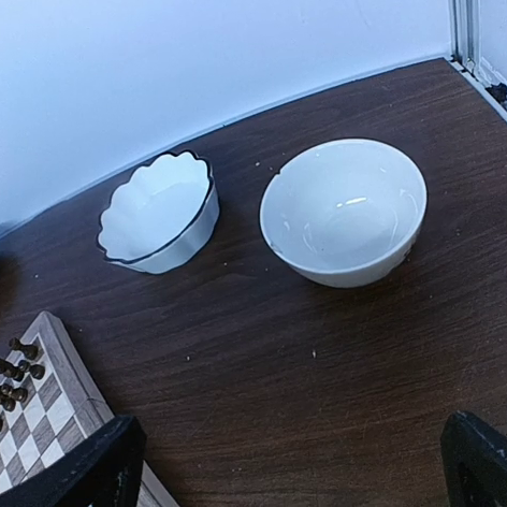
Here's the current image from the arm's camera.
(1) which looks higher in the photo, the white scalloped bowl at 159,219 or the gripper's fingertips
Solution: the white scalloped bowl at 159,219
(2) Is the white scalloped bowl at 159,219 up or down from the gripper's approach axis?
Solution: down
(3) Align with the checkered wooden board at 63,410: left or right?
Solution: left
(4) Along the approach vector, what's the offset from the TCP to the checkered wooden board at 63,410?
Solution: 0.118 meters
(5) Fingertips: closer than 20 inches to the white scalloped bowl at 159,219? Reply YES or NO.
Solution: YES
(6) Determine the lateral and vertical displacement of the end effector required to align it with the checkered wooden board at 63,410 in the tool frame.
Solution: left by 0.203 meters and down by 0.154 meters
